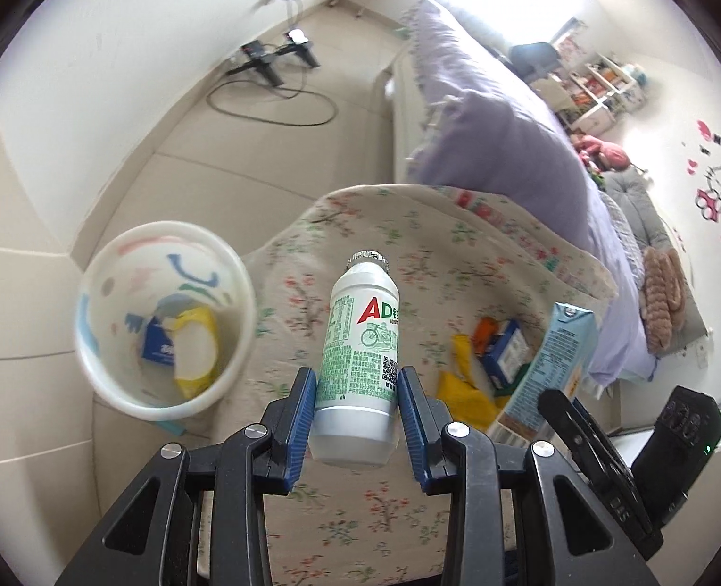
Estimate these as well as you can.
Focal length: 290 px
Operator: Is distance camera to the surface at [127, 348] smaller than 0.1 m?
Robot: no
Operator: Is distance camera to the surface at [364, 102] smaller than 1.8 m?
Robot: yes
Operator: Is distance camera to the surface at [500, 95] smaller than 0.69 m?
Robot: yes
Operator: Is distance camera to the surface at [489, 371] smaller than 0.6 m?
Robot: yes
